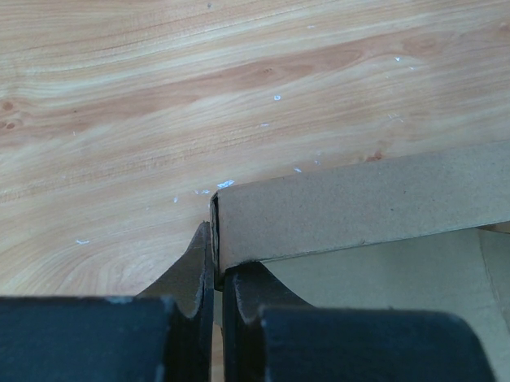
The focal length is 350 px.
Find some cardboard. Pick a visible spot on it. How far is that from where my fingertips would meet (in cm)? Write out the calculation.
Where the fingertips would meet: pixel (219, 231), depth ≈ 14.9 cm
Cardboard: pixel (392, 199), depth ≈ 9.0 cm
Forward = object depth − fingertip depth = 9.0 − 14.9 = -5.9 cm
Right of the fingertips ≈ 4.5 cm
Down from the fingertips ≈ -1.5 cm
Total distance = √(forward² + right² + down²) = √((-5.9)² + 4.5² + (-1.5)²) = 7.6 cm
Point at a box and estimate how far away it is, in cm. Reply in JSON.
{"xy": [334, 215], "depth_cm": 8.9}
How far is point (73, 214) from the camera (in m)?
0.181
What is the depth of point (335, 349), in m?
0.031
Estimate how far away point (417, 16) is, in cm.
19.1
